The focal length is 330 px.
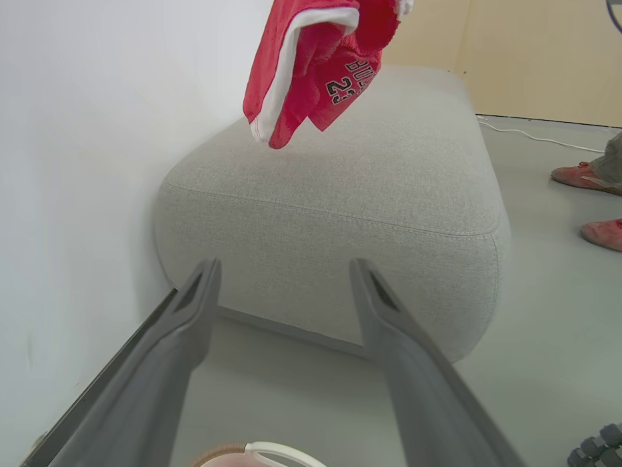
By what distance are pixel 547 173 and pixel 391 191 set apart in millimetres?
1219

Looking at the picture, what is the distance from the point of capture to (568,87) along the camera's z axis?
5.629ft

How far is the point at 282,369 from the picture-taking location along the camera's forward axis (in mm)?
608

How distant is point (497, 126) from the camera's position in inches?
70.72

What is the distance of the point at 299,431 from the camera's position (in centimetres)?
52.1

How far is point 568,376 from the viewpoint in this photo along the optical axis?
24.08 inches

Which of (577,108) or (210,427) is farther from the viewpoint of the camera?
(577,108)

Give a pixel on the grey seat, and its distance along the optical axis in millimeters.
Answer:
[366, 177], 459 millimeters

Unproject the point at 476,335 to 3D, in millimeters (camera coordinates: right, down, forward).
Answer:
(228, 141, 468)

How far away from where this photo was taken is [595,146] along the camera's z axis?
1.56m

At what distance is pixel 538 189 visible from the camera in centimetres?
120.6

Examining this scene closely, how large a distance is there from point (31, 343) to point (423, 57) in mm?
1985

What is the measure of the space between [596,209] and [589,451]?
977 mm

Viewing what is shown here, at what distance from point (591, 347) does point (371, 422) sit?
480 mm

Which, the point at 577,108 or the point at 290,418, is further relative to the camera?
the point at 577,108

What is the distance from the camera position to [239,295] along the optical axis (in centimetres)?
54.7

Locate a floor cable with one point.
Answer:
[533,138]

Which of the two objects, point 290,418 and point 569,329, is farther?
point 569,329

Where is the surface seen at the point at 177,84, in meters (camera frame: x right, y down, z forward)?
(-0.241, -0.268, 0.562)
